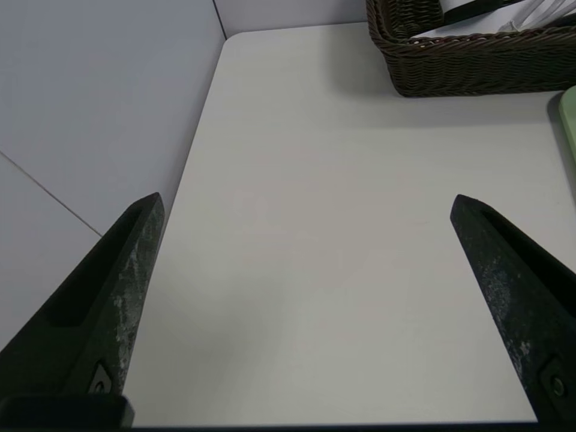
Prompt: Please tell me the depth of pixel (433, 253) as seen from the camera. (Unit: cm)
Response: 36.8 cm

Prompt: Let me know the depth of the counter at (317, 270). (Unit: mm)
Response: 380 mm

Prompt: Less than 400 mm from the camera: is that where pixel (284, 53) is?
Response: No

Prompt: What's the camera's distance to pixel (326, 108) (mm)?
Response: 494 mm

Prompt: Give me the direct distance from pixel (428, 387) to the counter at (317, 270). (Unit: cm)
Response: 13.8 cm

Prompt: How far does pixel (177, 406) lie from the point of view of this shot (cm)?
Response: 33.5 cm

